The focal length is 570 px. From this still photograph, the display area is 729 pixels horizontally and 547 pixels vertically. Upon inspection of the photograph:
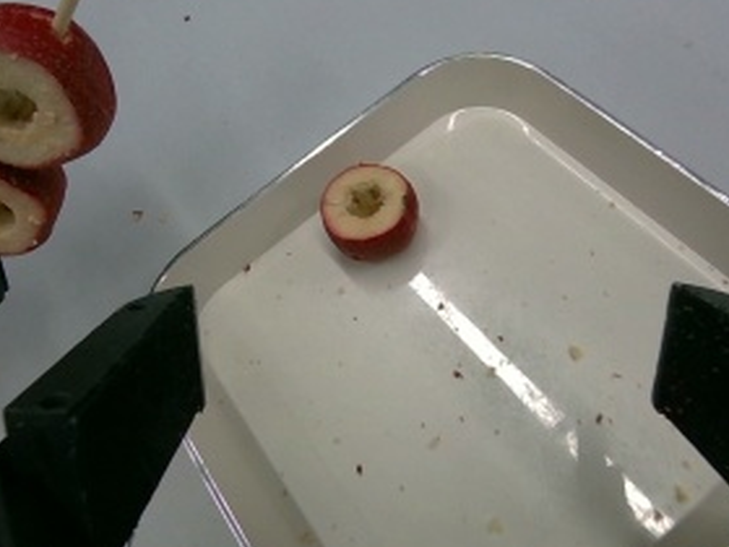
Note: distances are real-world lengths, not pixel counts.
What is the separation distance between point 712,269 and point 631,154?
39 millimetres

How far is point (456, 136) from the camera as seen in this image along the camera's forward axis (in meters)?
0.192

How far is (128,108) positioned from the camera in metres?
0.239

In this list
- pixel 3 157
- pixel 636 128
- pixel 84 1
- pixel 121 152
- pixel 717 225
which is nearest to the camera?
pixel 3 157

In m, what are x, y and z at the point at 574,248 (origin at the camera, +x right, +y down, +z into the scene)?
(0.062, -0.007, 0.165)

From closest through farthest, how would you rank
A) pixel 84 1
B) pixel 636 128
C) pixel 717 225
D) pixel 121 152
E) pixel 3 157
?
pixel 3 157 → pixel 717 225 → pixel 636 128 → pixel 121 152 → pixel 84 1

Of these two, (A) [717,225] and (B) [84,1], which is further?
(B) [84,1]

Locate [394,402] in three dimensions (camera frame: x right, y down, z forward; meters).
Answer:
(0.008, 0.036, 0.158)

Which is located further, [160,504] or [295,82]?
[295,82]

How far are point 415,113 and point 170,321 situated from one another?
0.433 feet

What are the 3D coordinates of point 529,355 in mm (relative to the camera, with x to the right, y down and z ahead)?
(46, 23, 155)

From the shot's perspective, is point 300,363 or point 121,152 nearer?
point 300,363

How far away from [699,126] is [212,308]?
16.6 centimetres

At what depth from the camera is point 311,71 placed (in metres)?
0.224

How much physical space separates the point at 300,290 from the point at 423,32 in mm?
114

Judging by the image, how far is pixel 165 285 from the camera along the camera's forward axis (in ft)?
0.581

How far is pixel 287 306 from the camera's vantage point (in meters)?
0.179

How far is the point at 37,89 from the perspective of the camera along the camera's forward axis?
0.366 ft

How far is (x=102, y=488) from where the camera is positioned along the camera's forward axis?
2.60 inches

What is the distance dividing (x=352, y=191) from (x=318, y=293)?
0.033 meters

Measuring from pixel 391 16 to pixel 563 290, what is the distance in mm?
134

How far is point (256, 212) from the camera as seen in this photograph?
0.596 ft

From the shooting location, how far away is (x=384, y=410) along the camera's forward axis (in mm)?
158
